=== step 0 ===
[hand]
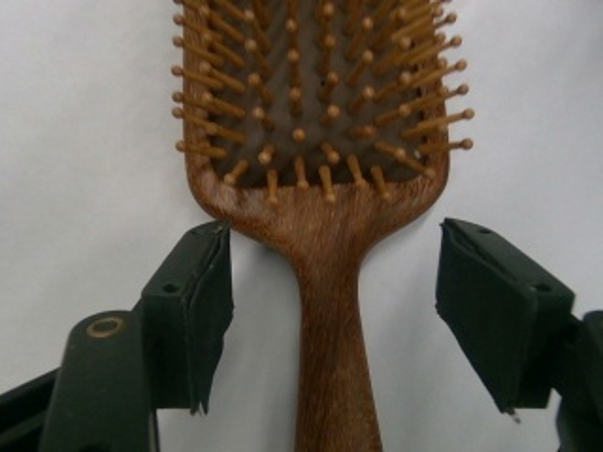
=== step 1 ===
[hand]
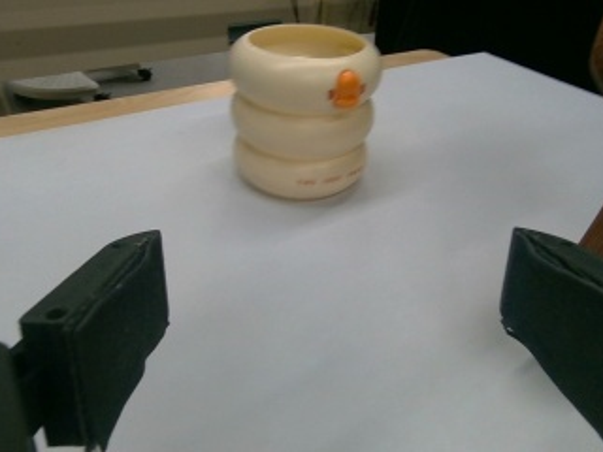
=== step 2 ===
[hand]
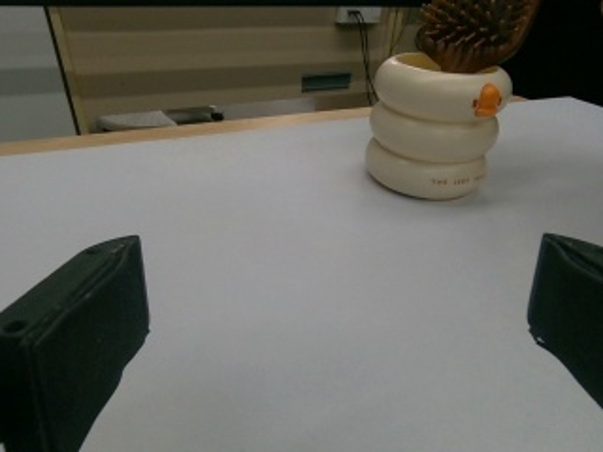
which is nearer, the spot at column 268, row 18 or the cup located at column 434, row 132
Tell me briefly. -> Should be the cup located at column 434, row 132.
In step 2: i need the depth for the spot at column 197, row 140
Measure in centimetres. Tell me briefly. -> Looks like 41.5 centimetres.
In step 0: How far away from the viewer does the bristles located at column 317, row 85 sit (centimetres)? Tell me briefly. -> 11.1 centimetres.
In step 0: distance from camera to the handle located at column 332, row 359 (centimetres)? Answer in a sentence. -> The depth is 11.1 centimetres.
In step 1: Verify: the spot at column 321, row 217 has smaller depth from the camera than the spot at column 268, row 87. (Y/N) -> N.
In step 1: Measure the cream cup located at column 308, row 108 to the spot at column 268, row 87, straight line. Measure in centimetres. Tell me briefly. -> approx 2.7 centimetres
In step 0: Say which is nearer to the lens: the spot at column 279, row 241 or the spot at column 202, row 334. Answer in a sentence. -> That's the spot at column 202, row 334.
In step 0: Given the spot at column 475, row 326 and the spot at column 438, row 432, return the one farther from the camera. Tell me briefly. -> The spot at column 438, row 432.
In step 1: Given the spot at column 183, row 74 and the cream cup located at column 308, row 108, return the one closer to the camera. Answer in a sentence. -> It looks like the cream cup located at column 308, row 108 is nearer.
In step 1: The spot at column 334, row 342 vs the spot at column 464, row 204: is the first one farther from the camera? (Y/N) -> N.
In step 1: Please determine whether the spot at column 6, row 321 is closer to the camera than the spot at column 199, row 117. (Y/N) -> Y.
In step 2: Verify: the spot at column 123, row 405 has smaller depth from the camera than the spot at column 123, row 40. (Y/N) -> Y.
